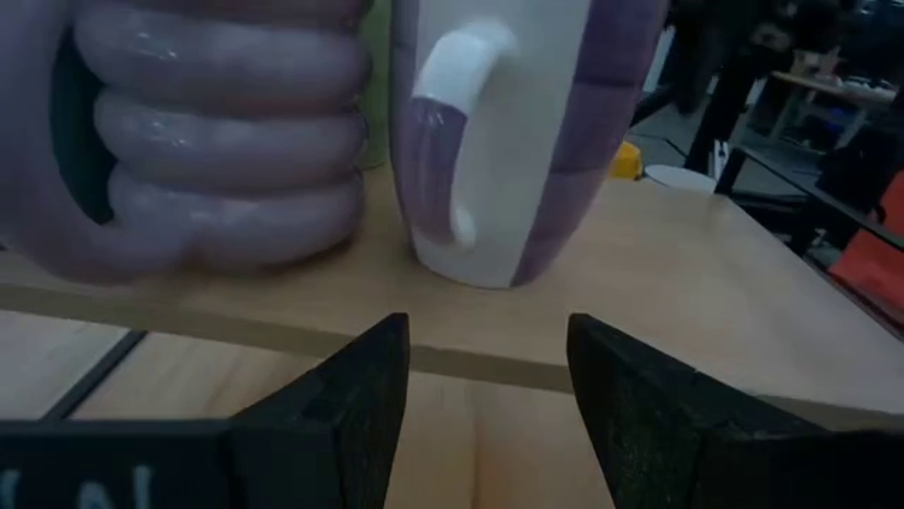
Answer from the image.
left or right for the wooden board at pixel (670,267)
Going by the photo, right.

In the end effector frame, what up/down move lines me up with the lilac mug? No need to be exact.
Shift 60 millimetres up to line up.

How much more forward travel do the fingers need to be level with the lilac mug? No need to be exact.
The lilac mug is 15 millimetres ahead.

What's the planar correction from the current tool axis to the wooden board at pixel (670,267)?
Shift 90 millimetres right and 21 millimetres down.

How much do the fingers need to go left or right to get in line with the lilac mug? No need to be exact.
Looks like 4 millimetres right.

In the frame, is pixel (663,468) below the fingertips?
Yes.

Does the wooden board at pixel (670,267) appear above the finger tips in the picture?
Yes.

